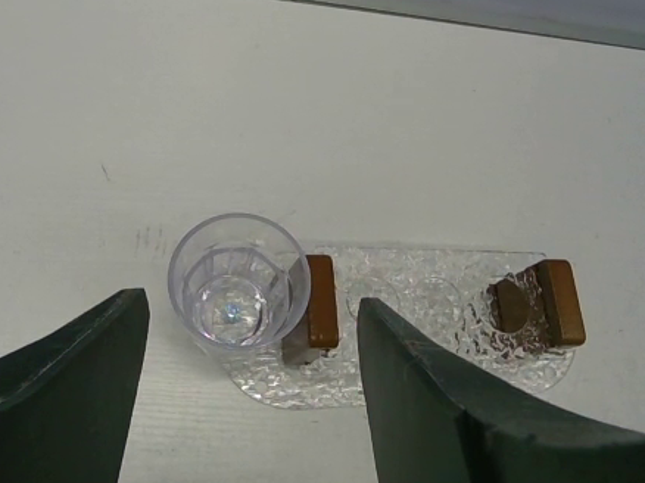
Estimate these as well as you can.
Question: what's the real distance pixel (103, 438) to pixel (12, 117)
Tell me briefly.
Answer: The distance from pixel (103, 438) to pixel (12, 117) is 0.395 metres.

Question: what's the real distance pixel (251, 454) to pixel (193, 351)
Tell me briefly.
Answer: The distance from pixel (251, 454) to pixel (193, 351) is 0.081 metres.

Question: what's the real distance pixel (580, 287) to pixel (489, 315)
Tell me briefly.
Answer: The distance from pixel (580, 287) to pixel (489, 315) is 0.096 metres.

